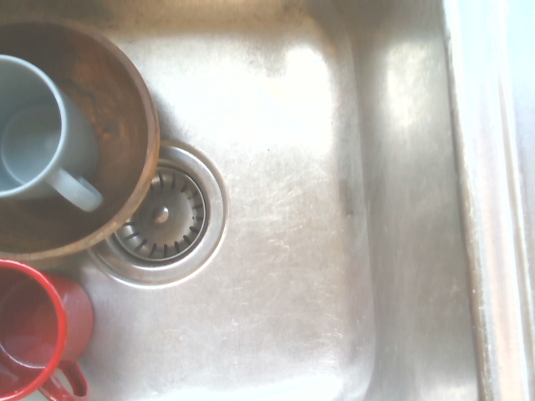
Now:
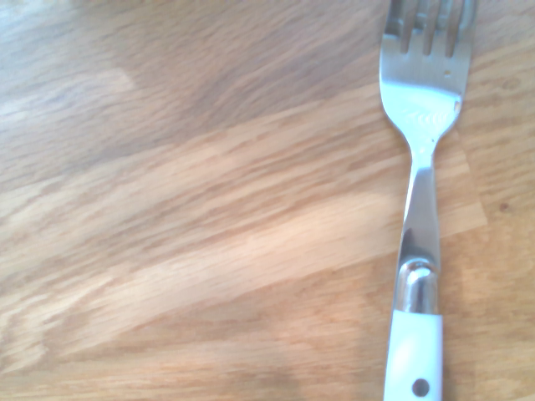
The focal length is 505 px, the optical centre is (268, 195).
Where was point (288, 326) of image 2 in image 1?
out of view
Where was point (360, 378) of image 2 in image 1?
out of view
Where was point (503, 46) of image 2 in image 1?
out of view
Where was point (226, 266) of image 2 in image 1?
out of view
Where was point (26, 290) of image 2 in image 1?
out of view
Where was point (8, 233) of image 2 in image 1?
out of view
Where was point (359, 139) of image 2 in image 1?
out of view
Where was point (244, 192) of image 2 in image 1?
out of view
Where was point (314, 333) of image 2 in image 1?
out of view
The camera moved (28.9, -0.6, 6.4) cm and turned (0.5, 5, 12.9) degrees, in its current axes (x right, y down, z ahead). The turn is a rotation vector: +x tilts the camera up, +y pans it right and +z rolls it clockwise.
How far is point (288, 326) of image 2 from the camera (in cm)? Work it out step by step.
In image 1: out of view, so can't triangulate
Estimated depth ~ 14.6 cm
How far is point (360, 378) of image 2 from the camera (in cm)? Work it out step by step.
In image 1: out of view, so can't triangulate
Estimated depth ~ 14.6 cm
